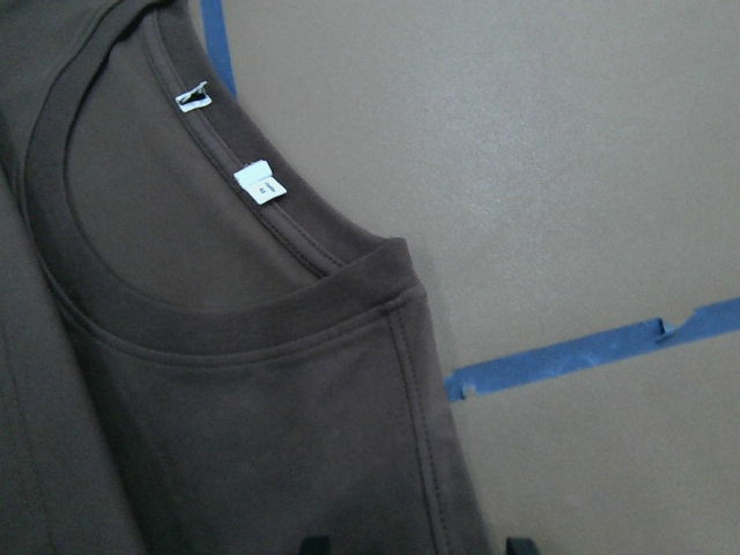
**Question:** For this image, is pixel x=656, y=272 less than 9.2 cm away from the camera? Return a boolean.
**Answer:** false

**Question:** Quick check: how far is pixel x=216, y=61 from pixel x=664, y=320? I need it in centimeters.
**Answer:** 20.8

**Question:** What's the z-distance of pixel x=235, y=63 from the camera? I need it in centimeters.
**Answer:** 23.8

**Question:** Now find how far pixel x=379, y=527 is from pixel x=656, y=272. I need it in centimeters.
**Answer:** 12.2

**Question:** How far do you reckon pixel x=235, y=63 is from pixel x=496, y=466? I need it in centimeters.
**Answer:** 19.7

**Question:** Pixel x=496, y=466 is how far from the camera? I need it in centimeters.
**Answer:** 16.1

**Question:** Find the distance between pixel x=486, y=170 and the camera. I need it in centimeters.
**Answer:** 20.2

